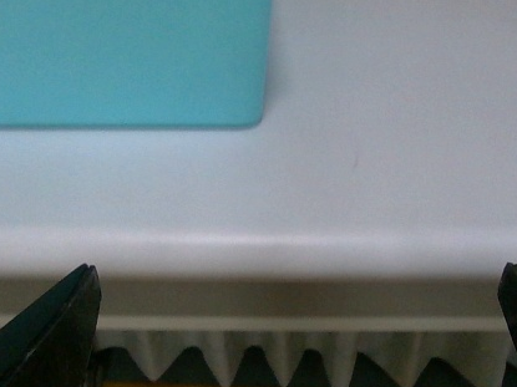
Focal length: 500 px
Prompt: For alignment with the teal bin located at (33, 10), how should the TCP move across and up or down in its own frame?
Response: To center the teal bin located at (33, 10) on the tool axis, the gripper moves 12.3 centimetres left and 0.8 centimetres up.

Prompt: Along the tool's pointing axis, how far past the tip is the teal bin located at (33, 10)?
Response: Looking down the gripper's axis, the fingertips are behind the teal bin located at (33, 10) by 19.2 centimetres.

